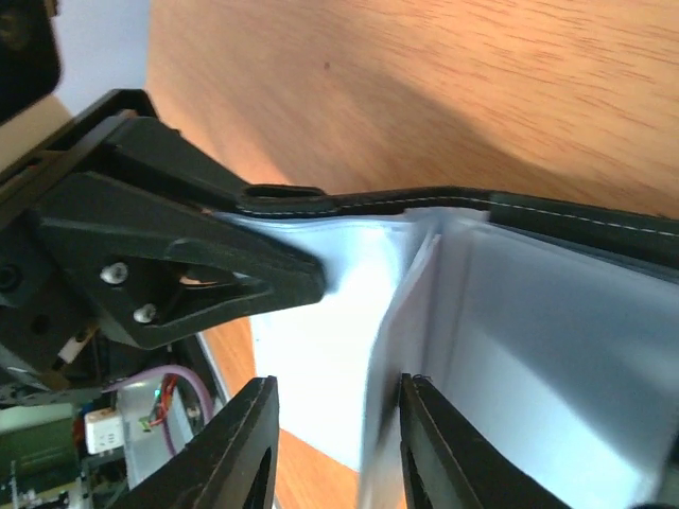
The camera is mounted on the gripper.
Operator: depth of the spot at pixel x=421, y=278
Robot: 10.2 cm
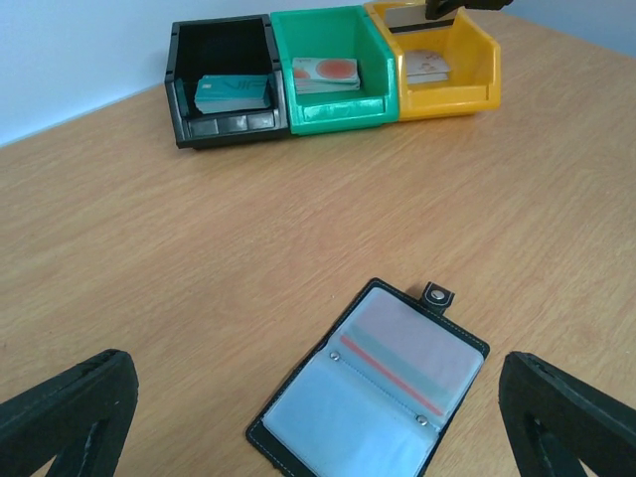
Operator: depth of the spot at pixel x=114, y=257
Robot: 35.1 cm
